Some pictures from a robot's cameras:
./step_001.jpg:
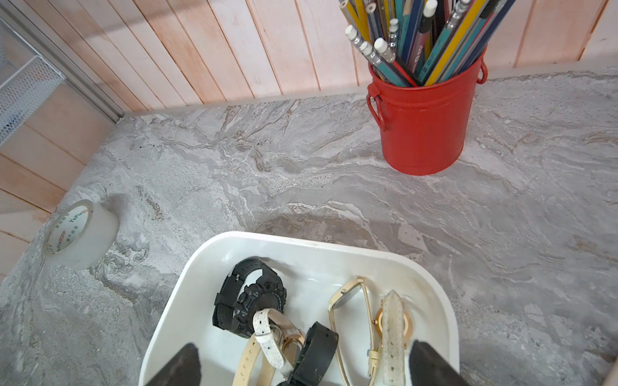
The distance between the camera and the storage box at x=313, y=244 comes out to 240 mm.
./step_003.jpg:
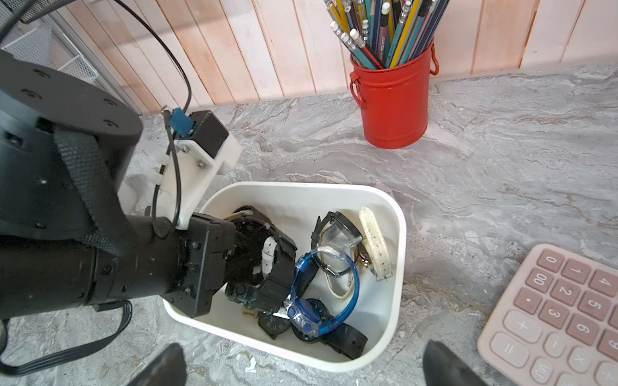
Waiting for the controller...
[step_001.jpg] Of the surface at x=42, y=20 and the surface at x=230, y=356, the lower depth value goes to the surface at x=230, y=356.
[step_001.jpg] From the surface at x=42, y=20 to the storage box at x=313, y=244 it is 701 mm.
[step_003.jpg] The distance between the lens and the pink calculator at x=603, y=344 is 190 mm.
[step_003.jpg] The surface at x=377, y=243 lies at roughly 232 mm from the camera.
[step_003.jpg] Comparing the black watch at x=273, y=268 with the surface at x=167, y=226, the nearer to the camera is the surface at x=167, y=226.
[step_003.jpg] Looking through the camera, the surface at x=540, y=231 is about 267 mm away.
